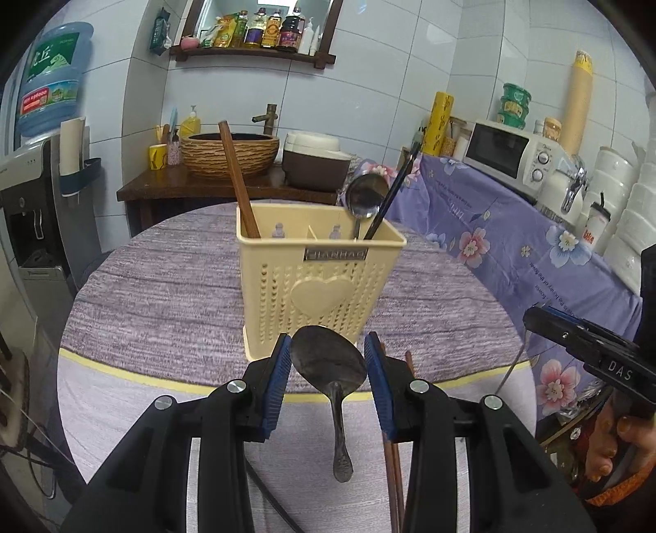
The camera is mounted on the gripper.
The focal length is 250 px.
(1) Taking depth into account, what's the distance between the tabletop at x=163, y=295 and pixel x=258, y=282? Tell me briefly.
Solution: They're about 211 mm apart.
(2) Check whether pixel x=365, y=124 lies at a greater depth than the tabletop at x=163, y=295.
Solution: yep
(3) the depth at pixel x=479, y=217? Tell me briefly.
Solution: 785 mm, roughly.
